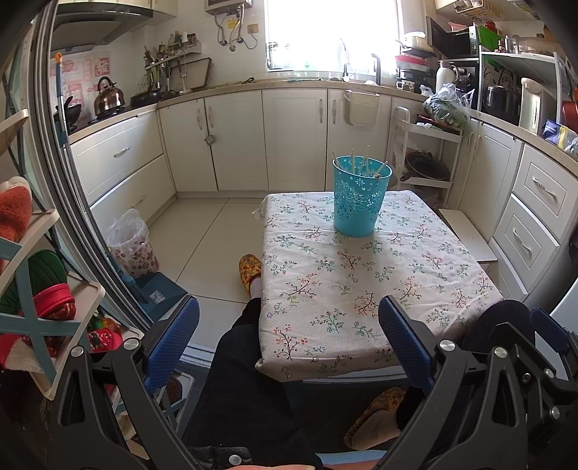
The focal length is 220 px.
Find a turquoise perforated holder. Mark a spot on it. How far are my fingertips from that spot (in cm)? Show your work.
Where the fingertips would meet: pixel (287, 293), depth ≈ 13.1 cm
Turquoise perforated holder: pixel (359, 201), depth ≈ 43.4 cm
Forward = object depth - fingertip depth = 43.4 - 13.1 = 30.3 cm
Right of the fingertips ≈ 14.8 cm
Down from the fingertips ≈ -10.4 cm
Straight-line distance = √(forward² + right² + down²) = √(30.3² + 14.8² + (-10.4)²) = 35.3 cm
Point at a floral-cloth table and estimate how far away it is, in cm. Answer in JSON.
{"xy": [361, 289], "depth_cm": 37.7}
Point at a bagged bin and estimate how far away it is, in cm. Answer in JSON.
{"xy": [131, 242], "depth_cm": 79.9}
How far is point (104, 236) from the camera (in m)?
0.806
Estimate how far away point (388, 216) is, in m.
0.568
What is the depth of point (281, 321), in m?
0.329
